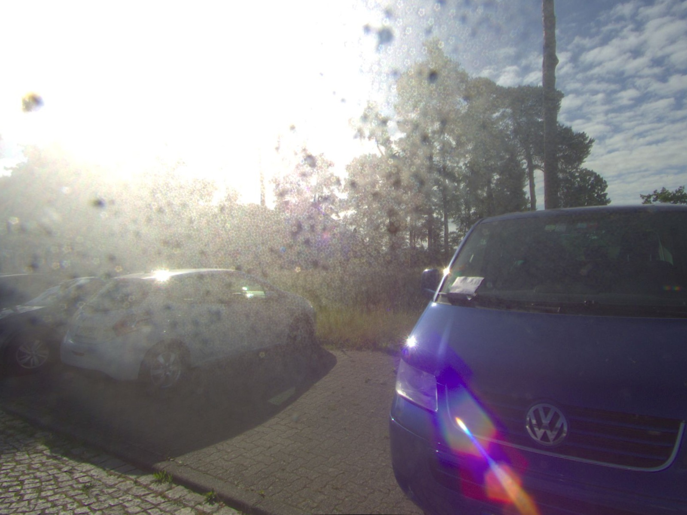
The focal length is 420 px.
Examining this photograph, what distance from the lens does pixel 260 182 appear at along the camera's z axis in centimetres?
3322

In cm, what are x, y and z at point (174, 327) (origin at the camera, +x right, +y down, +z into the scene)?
(-211, 84, 534)

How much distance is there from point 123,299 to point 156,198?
32387 millimetres

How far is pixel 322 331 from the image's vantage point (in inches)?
321

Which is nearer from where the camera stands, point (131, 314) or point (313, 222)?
point (131, 314)

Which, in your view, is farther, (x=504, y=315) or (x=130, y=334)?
(x=130, y=334)

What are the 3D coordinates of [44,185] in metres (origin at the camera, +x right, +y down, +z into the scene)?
(-14.25, -3.31, 20.67)

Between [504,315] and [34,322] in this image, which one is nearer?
[504,315]

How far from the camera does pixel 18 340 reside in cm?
645

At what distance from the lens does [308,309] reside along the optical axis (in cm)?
744

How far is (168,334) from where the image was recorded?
5265 mm

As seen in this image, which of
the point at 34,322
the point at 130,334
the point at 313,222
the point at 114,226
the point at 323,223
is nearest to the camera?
the point at 130,334

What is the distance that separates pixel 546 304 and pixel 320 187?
2265 inches

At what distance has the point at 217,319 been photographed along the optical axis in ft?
19.3

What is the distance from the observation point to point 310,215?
214 feet

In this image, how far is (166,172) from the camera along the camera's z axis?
22747 millimetres

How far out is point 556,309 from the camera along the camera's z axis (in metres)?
2.28

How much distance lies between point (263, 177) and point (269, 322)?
27935mm

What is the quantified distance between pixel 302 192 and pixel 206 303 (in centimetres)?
5799

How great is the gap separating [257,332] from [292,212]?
5934 centimetres

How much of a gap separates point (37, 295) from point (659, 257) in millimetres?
9280

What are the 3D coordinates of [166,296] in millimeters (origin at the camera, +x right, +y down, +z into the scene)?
(-2253, 484, 5446)

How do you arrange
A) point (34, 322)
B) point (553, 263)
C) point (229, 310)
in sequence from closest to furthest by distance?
point (553, 263) → point (229, 310) → point (34, 322)
